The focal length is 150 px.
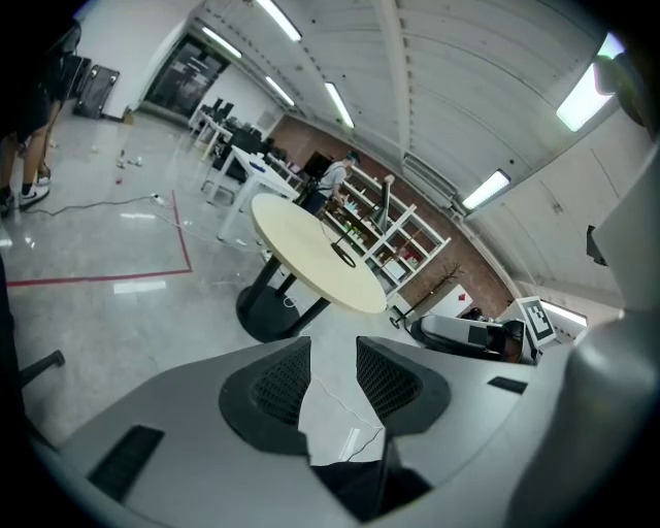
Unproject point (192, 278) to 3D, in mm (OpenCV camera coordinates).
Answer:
(-942, 106, 840)

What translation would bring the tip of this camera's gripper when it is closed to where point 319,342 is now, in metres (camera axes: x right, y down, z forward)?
(-0.114, 0.638, 1.145)

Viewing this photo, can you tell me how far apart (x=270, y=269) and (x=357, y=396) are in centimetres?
120.3

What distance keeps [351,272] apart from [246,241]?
4.332 ft

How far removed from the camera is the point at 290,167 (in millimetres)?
4439

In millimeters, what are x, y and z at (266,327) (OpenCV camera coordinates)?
(-462, 458, 1011)

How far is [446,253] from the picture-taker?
10.247 ft

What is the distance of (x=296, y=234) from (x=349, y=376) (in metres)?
1.241

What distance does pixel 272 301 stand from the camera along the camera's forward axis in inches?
48.61

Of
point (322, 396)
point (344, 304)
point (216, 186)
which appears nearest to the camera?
point (344, 304)

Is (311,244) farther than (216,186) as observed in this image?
No

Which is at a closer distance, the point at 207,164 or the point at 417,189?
the point at 207,164

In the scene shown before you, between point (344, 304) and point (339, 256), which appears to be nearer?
point (344, 304)

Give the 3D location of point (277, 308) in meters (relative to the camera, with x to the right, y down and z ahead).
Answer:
(-0.443, 0.378, 1.219)

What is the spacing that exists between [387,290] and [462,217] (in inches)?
93.20

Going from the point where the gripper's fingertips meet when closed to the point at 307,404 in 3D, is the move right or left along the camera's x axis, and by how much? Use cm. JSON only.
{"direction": "left", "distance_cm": 15.5}

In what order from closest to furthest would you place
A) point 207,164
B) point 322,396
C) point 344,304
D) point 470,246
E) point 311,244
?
point 344,304
point 311,244
point 322,396
point 207,164
point 470,246

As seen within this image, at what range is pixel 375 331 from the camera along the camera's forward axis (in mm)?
2111

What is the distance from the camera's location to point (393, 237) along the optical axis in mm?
3498

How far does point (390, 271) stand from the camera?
3131mm

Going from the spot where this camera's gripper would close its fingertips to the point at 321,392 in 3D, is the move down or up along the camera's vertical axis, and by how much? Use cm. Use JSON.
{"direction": "down", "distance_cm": 84.1}

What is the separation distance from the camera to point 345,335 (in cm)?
158.2

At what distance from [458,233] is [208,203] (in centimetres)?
467.3

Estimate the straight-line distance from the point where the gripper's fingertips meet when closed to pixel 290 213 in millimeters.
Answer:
858

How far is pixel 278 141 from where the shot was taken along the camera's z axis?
4780 millimetres

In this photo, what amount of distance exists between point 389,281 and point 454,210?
7.056 ft

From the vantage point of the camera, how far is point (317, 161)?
12.780 ft
